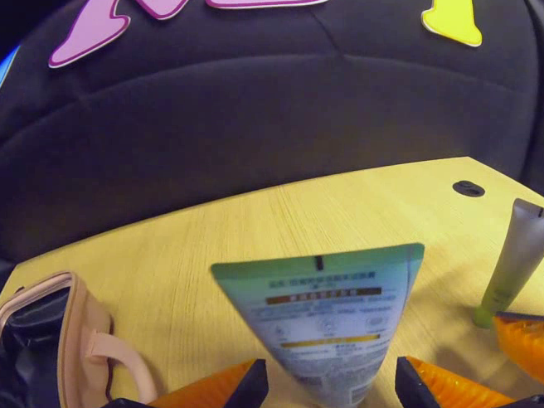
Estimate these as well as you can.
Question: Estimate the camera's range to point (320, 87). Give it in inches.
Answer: 13.5 inches

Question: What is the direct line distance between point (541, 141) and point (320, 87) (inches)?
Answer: 23.4 inches

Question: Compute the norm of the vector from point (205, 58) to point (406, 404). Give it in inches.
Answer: 16.6 inches

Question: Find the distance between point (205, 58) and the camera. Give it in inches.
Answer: 11.5 inches

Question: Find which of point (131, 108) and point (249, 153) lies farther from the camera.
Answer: Point (249, 153)

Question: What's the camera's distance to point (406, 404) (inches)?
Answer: 3.2 inches

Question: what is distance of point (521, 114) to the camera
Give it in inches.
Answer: 14.8 inches

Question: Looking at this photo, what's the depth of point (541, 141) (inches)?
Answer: 15.5 inches

